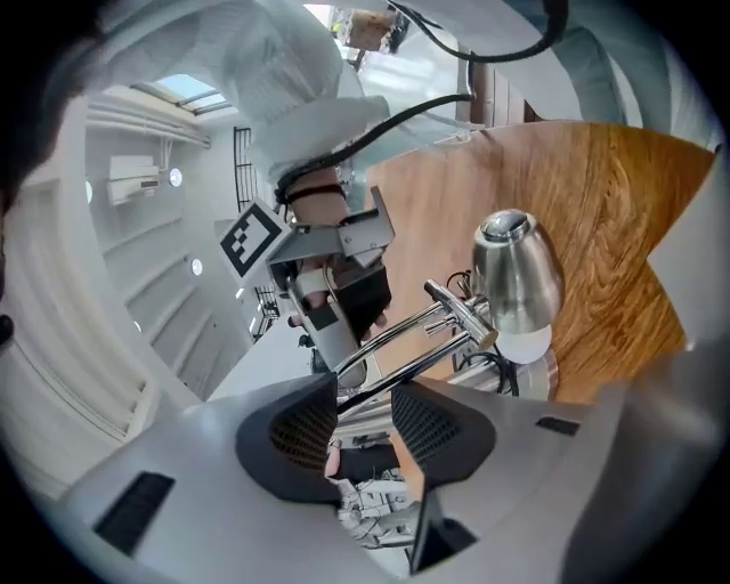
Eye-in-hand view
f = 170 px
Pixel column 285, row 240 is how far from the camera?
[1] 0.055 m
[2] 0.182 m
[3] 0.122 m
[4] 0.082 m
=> 3
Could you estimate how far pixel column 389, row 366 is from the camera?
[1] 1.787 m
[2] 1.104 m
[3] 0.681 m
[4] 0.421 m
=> 3
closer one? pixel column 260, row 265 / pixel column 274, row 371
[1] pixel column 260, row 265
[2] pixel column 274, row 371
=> 1
